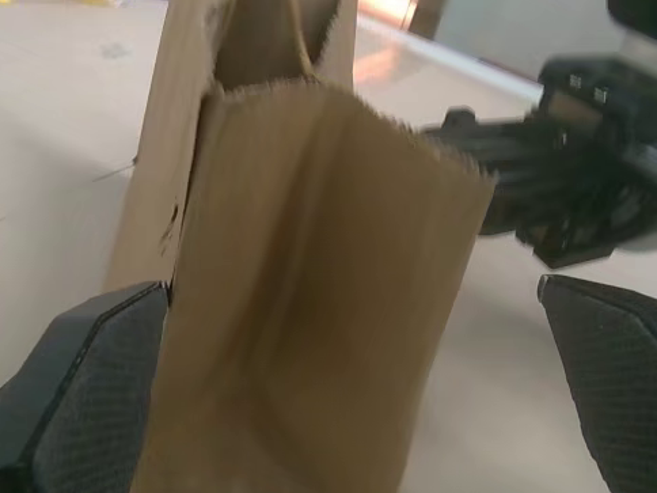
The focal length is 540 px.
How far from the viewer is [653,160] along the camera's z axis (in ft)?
0.48

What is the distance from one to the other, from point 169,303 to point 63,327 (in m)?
0.03

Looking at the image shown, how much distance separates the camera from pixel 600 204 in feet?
0.54

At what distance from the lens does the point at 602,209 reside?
16.6cm

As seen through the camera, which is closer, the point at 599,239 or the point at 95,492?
the point at 95,492

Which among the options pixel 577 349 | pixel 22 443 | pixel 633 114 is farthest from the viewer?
pixel 633 114

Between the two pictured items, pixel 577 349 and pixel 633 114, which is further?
pixel 633 114

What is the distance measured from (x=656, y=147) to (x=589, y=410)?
97 millimetres

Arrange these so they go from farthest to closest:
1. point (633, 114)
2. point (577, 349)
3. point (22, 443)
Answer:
point (633, 114) → point (577, 349) → point (22, 443)

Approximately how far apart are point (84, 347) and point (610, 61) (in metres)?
0.17

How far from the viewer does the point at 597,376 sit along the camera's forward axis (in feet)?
0.28

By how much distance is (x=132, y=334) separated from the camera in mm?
80

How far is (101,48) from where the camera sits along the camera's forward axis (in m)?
0.46

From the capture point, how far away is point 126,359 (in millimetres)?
78

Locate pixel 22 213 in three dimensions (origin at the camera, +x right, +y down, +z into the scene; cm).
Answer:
(-15.2, -1.6, 26.0)

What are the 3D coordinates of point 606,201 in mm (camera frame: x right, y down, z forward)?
(83, -13, 164)

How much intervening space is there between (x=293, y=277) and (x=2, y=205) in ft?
0.63

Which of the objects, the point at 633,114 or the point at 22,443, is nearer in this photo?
the point at 22,443

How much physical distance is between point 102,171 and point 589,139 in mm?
253

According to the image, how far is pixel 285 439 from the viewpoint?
6.51 inches

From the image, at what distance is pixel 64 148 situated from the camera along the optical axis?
0.32 m

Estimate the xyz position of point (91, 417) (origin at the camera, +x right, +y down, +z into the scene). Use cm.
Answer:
(-3.0, 2.1, 6.5)

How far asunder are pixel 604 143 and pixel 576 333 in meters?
0.08
